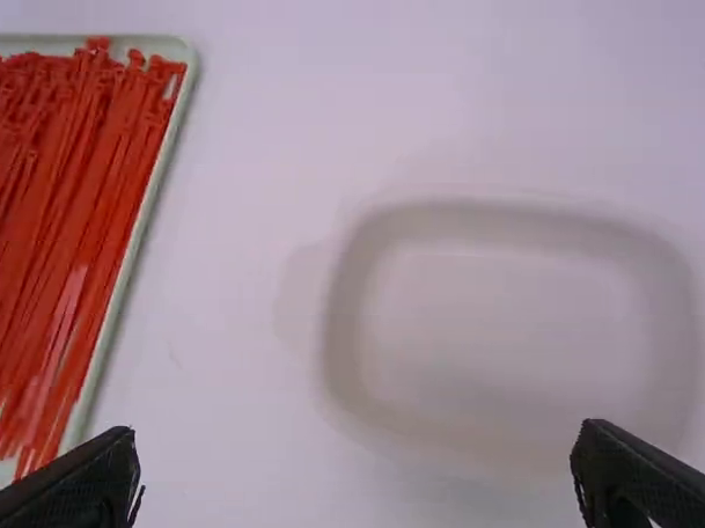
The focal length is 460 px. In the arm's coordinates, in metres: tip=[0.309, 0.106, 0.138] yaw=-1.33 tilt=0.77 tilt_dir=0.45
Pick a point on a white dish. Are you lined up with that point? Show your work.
White dish: pixel (505, 336)
Spot straight below the gripper: (418, 434)
Gap right in the image ≈ 0.051 m
Gap up in the image ≈ 0.052 m
Image right, in the arm's axes = (cos(yaw), sin(yaw)) = (cos(-1.33), sin(-1.33)) = (0.238, -0.971)
Image up, in the arm's axes = (-sin(yaw), cos(yaw)) = (0.971, 0.238)
Move = gap right · image right + gap up · image up = 0.051 · (0.238, -0.971) + 0.052 · (0.971, 0.238) = (0.063, -0.037) m
Target = tip + move = (0.309, 0.106) + (0.063, -0.037) = (0.372, 0.069) m
Length of the move = √(0.063² + (-0.037)²) = 0.073 m
Lined up (within 0.02 m)? 0.073 ≥ 0.02, so no
